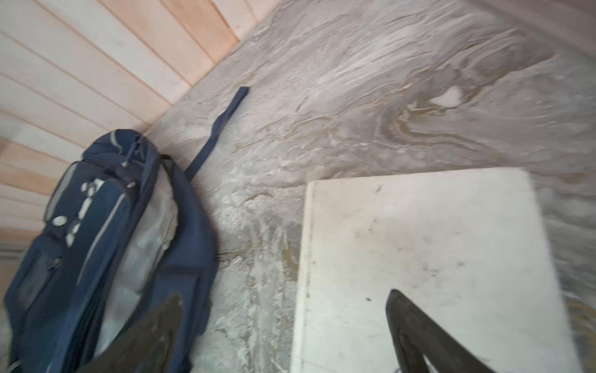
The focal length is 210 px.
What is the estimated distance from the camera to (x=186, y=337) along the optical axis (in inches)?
7.91

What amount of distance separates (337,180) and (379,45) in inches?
6.30

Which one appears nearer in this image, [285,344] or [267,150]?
[285,344]

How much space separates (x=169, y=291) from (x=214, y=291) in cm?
4.7

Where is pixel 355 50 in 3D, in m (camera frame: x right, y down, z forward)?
(0.086, -0.147, 0.248)

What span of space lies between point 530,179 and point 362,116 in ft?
0.422

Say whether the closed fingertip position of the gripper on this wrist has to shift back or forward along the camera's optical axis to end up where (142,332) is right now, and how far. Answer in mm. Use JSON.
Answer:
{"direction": "back", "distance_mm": 25}

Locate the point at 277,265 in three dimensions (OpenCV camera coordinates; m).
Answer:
(-0.007, 0.078, 0.210)

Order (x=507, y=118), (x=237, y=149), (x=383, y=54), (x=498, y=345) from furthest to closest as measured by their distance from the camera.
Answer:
1. (x=237, y=149)
2. (x=383, y=54)
3. (x=507, y=118)
4. (x=498, y=345)

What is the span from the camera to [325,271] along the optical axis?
0.170 metres

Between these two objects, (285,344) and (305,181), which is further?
(305,181)

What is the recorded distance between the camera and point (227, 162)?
29.5 cm

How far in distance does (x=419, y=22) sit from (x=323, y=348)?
11.85 inches

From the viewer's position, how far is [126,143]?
0.354 meters

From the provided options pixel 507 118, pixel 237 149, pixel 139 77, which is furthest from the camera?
pixel 139 77

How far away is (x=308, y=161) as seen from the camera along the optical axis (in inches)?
9.09

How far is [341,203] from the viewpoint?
0.181 m

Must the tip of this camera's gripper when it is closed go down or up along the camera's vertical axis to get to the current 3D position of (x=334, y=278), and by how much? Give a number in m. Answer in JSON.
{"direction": "down", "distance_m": 0.020}

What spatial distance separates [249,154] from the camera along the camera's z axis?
27.8cm

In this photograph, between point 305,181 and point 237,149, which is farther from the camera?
point 237,149

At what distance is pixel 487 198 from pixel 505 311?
0.062 meters

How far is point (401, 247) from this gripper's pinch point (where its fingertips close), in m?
0.103

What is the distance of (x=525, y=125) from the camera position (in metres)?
0.151

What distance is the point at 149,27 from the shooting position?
369mm

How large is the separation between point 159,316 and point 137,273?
18.2cm

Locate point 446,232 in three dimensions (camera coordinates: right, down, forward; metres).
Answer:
(0.110, 0.032, 0.141)

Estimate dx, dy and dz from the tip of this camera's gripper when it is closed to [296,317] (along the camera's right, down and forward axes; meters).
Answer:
(0.012, 0.052, 0.075)
